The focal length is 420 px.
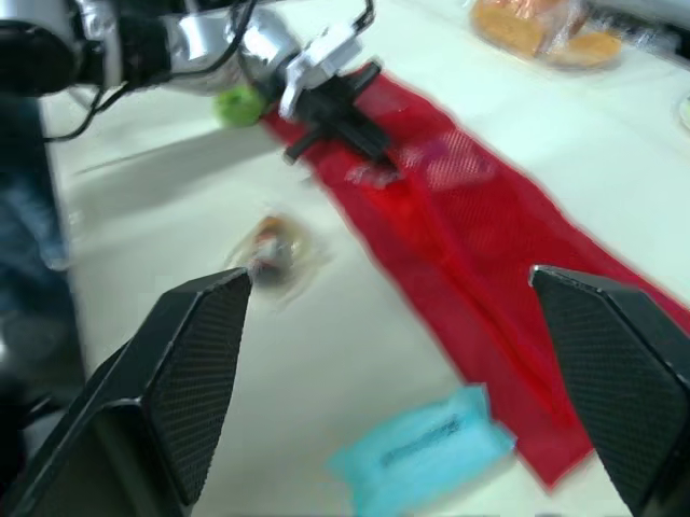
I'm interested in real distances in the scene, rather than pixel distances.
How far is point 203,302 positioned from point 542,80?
59.7cm

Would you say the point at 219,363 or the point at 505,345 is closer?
the point at 219,363

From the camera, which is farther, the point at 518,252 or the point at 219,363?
the point at 518,252

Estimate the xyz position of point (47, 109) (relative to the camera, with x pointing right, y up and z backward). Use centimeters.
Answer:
(-33.2, 16.8, -46.4)

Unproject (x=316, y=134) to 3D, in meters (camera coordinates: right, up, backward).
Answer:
(-0.029, 0.120, -0.402)

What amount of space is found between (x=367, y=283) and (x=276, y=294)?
6.8cm

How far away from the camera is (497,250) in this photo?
0.333m

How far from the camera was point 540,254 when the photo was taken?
1.090 ft

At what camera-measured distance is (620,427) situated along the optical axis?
70mm

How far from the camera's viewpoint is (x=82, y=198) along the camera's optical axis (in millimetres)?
377

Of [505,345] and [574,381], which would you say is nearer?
[574,381]

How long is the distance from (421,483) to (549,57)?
559mm

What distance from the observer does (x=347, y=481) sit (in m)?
0.224

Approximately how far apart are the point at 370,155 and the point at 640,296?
0.328 metres

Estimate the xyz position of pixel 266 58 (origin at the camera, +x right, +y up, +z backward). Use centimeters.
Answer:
(-7.1, 18.1, -37.6)

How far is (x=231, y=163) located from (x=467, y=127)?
0.253 m

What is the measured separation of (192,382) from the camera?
6.8cm

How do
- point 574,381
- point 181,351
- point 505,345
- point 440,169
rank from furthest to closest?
point 440,169 → point 505,345 → point 574,381 → point 181,351

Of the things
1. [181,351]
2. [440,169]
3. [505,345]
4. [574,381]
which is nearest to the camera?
[181,351]

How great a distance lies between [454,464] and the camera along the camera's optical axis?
216 millimetres

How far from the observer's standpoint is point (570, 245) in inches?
13.41

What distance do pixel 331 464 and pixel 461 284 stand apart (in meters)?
0.157

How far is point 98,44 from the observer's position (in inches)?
12.51
